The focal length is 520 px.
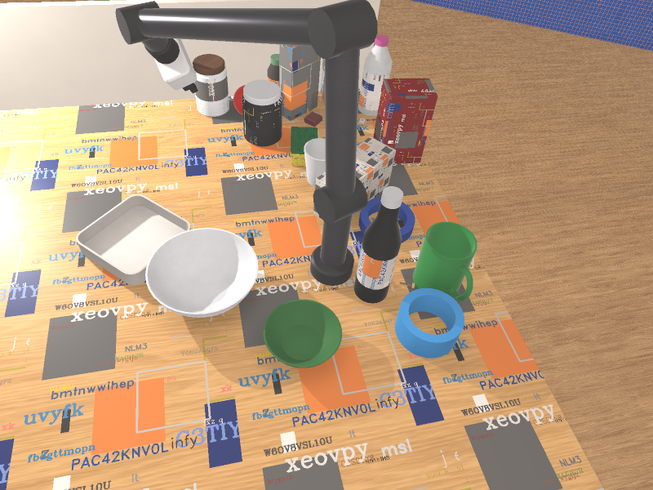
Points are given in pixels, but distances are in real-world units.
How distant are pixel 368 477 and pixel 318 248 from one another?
1.264 feet

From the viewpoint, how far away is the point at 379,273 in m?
0.834

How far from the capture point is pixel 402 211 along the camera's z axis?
1.025 m

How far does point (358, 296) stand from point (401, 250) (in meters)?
0.143

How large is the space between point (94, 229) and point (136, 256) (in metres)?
0.096

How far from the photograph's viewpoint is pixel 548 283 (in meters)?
2.120

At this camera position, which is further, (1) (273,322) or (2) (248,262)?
(2) (248,262)

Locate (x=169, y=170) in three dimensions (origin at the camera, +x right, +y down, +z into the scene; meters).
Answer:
(-0.328, -0.156, 1.082)

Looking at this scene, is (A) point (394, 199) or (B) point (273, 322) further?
(B) point (273, 322)

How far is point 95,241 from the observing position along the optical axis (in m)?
0.937

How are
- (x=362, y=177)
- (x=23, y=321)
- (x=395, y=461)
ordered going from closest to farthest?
(x=395, y=461), (x=23, y=321), (x=362, y=177)

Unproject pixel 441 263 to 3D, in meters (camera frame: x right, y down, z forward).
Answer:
(0.187, 0.030, 0.843)

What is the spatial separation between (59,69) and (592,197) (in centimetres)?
229.9

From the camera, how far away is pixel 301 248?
96.6 cm

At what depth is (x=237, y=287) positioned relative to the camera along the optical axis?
88.5 cm

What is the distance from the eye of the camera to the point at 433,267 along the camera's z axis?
85.9 centimetres

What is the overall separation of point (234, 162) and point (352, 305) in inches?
16.96

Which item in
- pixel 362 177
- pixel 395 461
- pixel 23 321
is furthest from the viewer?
pixel 362 177

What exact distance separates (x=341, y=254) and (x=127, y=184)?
1.573ft

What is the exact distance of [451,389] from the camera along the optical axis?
80.0cm

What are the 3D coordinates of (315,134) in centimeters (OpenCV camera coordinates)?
(-2.4, -24.2, 113.6)

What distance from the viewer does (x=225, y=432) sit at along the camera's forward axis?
730 mm
